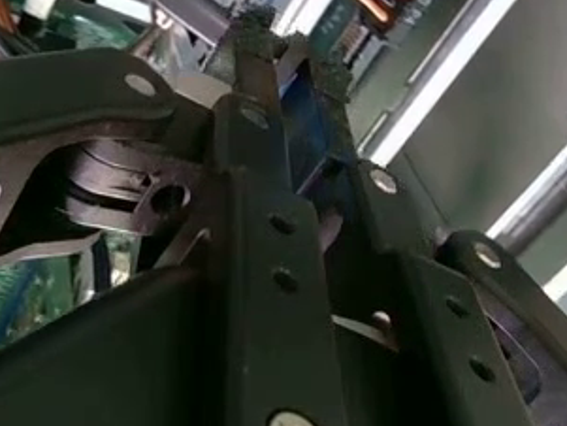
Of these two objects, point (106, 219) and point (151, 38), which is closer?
point (106, 219)

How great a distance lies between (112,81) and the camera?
106mm

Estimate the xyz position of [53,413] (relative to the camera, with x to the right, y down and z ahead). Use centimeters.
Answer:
(-2.0, 1.7, 6.5)

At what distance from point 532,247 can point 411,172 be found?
7.7cm

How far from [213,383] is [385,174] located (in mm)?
68

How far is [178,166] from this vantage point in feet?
0.37

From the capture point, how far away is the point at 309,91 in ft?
0.49

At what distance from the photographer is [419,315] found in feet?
0.31

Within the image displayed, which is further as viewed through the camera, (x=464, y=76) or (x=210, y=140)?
(x=464, y=76)

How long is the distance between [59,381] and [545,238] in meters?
0.17

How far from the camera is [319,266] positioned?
90 mm

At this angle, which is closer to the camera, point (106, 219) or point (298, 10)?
point (106, 219)

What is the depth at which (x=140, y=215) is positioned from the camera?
0.11 metres

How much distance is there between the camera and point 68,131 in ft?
0.31

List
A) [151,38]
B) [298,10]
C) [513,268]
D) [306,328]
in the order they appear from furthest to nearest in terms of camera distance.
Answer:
[151,38]
[298,10]
[513,268]
[306,328]

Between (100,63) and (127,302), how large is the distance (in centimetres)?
4.4

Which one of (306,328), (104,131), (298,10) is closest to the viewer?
(306,328)

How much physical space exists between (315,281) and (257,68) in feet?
0.20

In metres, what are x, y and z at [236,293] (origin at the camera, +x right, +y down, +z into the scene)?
(-0.005, 0.008, 0.079)

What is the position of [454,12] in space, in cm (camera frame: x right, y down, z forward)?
(4.1, -4.9, 18.1)

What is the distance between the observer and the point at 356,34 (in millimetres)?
179

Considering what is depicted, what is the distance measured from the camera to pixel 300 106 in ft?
0.49
